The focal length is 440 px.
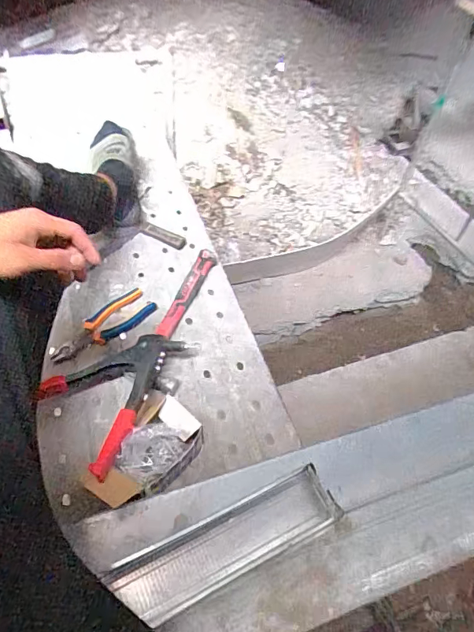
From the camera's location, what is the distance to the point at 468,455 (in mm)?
632

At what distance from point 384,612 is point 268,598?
157 mm

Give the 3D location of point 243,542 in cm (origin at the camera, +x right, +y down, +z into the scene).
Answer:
(0.8, 28.2, 54.4)

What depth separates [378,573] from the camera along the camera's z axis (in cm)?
52.9

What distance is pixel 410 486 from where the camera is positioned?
60.2cm

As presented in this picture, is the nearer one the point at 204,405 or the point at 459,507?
the point at 459,507

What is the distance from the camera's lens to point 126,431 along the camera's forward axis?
597 millimetres

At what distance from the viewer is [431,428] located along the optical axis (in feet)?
2.13

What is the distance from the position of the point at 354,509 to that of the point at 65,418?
1.475 ft

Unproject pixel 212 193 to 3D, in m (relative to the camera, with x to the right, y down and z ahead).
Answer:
(-0.158, -0.803, 2.869)

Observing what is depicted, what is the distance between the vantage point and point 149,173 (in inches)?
41.57

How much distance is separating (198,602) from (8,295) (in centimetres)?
40.3

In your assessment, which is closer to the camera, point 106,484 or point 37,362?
point 37,362

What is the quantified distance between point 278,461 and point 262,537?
97mm

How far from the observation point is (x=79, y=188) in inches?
32.00

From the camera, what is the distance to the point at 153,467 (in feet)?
1.97

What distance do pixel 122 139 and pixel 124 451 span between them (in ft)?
2.24

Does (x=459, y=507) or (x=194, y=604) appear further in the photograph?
(x=459, y=507)

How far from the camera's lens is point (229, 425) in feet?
2.31

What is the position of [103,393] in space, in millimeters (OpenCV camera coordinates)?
(-216, 126, 708)

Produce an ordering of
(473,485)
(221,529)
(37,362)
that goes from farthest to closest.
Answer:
(473,485) > (221,529) > (37,362)

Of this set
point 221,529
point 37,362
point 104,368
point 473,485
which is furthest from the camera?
point 104,368

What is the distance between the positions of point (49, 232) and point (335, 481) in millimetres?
473
